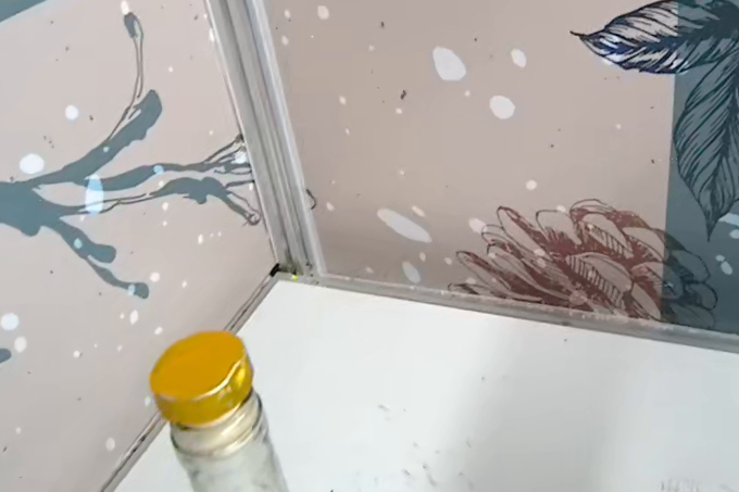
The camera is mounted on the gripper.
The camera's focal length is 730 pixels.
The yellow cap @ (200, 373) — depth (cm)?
about 22.0 cm
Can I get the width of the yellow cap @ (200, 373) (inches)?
about 1.1 in
